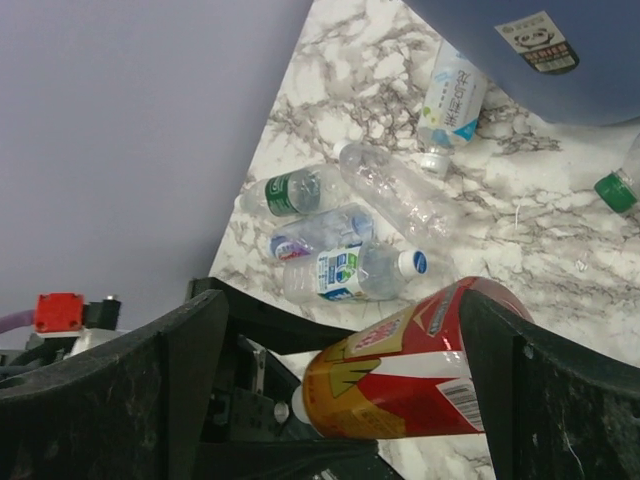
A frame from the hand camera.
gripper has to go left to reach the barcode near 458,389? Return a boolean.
false
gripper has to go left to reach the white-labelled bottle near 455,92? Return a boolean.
false
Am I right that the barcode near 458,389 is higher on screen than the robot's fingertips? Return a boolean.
false
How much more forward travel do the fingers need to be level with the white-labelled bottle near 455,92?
approximately 0.331 metres
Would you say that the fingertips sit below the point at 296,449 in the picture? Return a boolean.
false
